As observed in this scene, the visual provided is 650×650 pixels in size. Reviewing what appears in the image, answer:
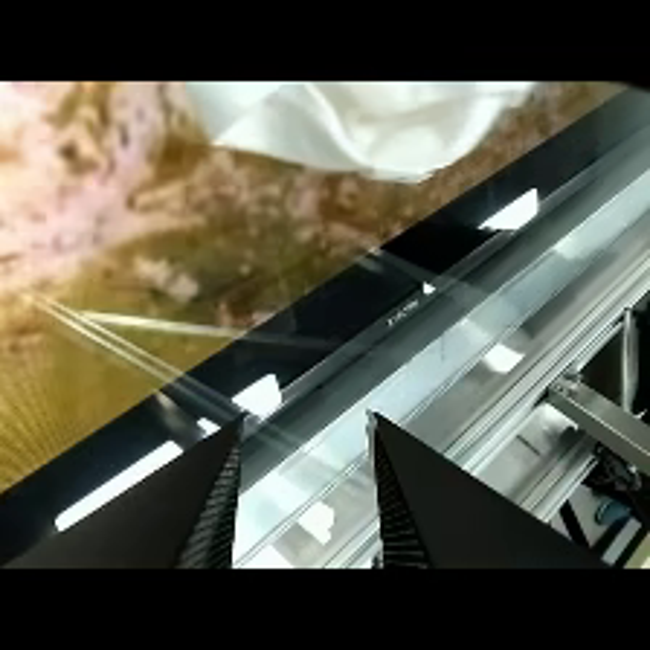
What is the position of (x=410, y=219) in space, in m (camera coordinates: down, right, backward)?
(-0.072, 0.066, -0.431)

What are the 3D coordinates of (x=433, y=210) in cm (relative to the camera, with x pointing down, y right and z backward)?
(-8.0, 8.3, -44.4)

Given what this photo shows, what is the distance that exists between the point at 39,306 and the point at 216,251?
0.089 m

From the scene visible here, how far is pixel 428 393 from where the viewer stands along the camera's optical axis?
452 mm

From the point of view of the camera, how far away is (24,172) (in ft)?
0.881

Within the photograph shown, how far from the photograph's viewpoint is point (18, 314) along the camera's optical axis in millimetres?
284

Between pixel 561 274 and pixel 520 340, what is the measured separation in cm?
6.0

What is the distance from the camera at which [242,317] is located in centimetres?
36.4

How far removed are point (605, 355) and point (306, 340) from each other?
1.118 ft

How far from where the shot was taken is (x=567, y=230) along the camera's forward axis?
52.7 centimetres

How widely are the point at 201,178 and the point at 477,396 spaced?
0.283 meters

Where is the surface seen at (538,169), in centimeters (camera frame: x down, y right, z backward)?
(-12.2, 17.2, -51.1)

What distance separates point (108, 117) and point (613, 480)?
563 mm

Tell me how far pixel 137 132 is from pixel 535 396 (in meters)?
0.362

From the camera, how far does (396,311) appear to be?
1.449 feet

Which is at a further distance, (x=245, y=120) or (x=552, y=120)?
(x=552, y=120)

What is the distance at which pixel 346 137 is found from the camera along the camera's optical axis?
373mm

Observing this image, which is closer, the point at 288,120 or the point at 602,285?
the point at 288,120

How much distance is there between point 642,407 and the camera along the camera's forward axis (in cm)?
66.8

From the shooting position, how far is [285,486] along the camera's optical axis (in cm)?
38.4
